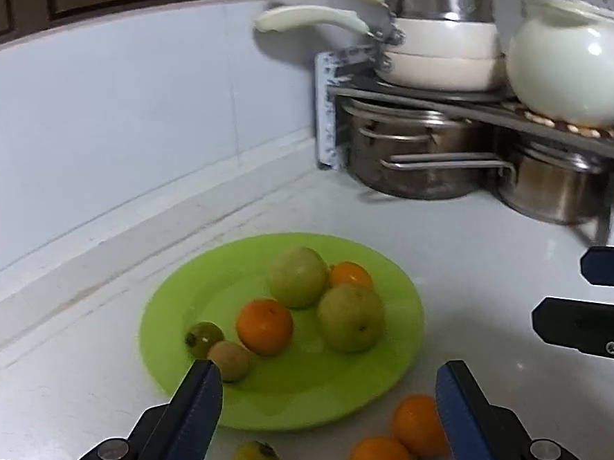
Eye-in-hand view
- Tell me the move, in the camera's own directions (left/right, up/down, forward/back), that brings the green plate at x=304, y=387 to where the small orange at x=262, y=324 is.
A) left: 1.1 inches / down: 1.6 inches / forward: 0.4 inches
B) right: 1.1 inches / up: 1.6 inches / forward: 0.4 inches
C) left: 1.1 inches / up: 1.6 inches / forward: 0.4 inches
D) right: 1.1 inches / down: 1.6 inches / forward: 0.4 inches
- C) left: 1.1 inches / up: 1.6 inches / forward: 0.4 inches
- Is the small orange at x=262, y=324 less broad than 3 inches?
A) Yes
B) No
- A) Yes
